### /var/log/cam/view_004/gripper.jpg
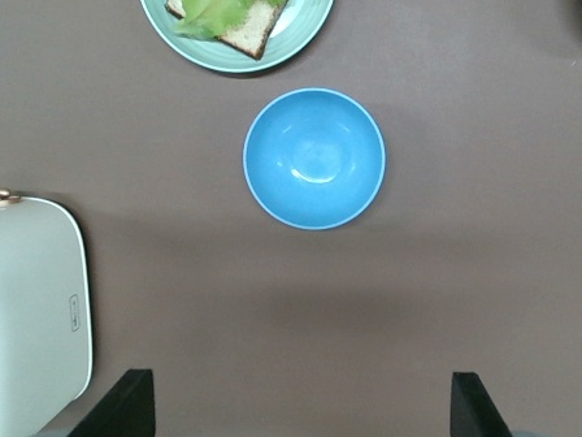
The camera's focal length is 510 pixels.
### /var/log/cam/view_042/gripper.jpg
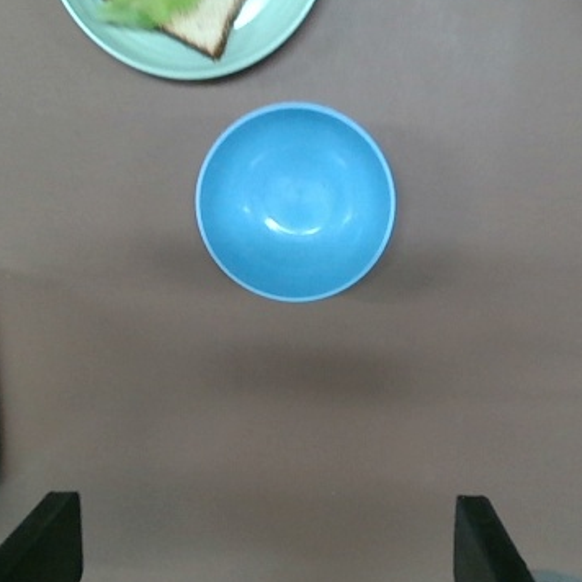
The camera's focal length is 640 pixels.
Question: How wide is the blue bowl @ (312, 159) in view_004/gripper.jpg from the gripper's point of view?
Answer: 13.6 cm

